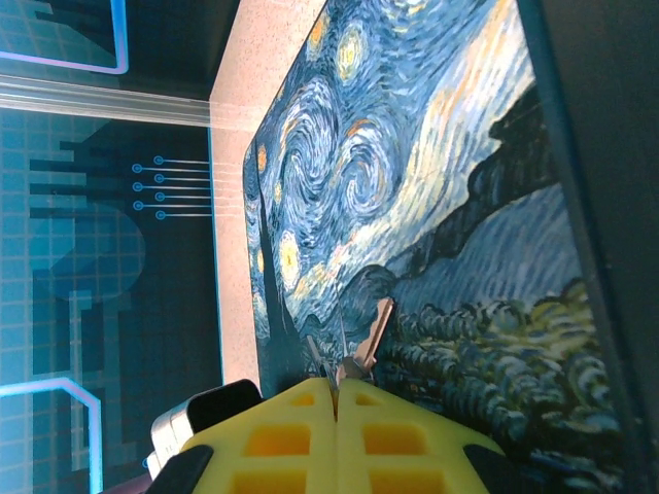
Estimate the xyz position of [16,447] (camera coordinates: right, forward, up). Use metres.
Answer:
(-0.497, 0.632, -0.310)

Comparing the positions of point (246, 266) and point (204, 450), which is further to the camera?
point (246, 266)

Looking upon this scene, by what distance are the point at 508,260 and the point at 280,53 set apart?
1.247ft

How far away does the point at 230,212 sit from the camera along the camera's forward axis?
61.7 centimetres

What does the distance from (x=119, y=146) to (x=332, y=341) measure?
78.6cm

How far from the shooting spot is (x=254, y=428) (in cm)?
7.1

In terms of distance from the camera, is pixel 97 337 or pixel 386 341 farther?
pixel 97 337

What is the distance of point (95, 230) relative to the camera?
727mm

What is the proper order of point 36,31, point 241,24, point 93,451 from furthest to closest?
point 93,451
point 36,31
point 241,24

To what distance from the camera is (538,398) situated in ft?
0.210

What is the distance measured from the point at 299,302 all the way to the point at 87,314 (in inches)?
27.34

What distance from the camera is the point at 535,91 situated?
0.063 metres

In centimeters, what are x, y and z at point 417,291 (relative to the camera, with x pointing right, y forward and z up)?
(1.9, 9.1, -0.9)

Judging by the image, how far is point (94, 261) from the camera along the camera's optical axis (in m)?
0.719

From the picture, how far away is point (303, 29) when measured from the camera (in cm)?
33.4

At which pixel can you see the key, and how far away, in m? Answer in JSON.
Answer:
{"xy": [379, 327], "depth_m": 0.104}

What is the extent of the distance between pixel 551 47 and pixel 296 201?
0.103 meters

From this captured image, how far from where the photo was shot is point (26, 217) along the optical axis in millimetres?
685
